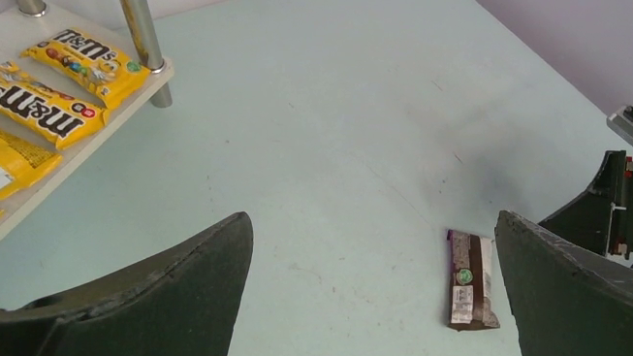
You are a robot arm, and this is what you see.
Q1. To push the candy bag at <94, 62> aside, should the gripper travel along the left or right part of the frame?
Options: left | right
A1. left

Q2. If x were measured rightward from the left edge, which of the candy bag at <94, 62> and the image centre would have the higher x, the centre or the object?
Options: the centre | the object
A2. the centre

